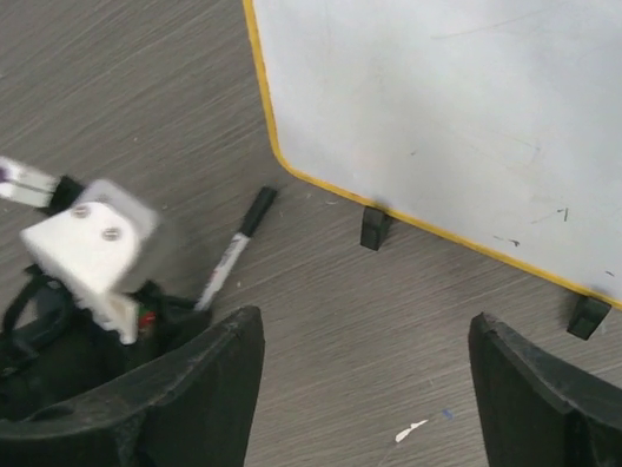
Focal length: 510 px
Laterally, the marker seen at (265, 198) lies away from the gripper tips by 7.7cm to the left.
The forward distance from the fingertips along the tool axis to the unwritten whiteboard seen at (611, 122) is 9.9cm.
The lateral move that lines the hand up with the unwritten whiteboard seen at (611, 122) is 10.3cm to the right.
The forward distance from the fingertips along the tool axis to the marker seen at (265, 198) is 19.5cm.
